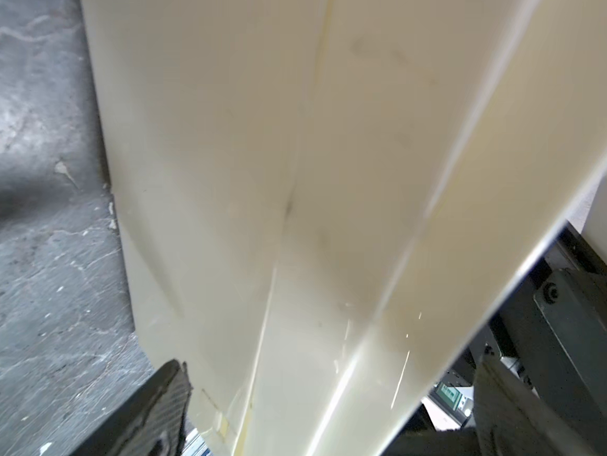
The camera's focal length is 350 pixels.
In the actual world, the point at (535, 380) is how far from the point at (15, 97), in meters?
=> approx 0.188 m
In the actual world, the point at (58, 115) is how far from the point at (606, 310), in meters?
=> approx 0.168 m
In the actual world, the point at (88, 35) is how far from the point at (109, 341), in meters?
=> approx 0.111 m
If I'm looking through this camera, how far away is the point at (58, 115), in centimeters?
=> Close to 8.7 cm.
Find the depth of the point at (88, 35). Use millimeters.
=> Roughly 79 mm from the viewpoint.
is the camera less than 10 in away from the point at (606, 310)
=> yes
